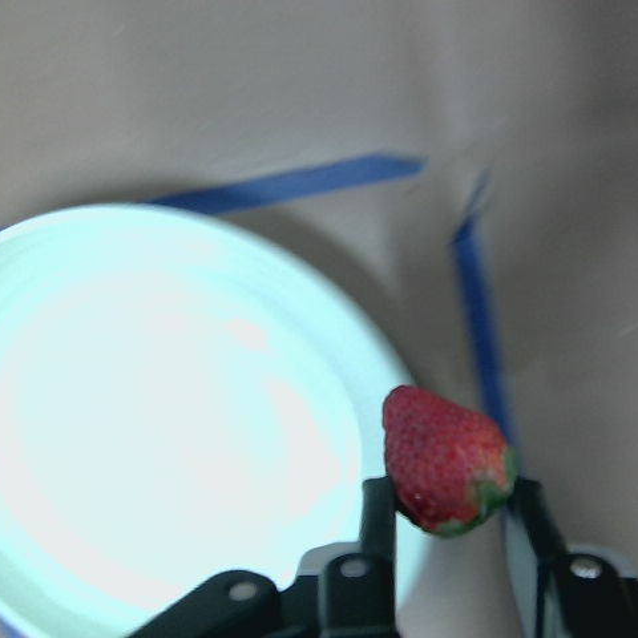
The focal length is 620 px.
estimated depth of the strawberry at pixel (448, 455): 14.4 centimetres
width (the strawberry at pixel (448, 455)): 3.2 centimetres
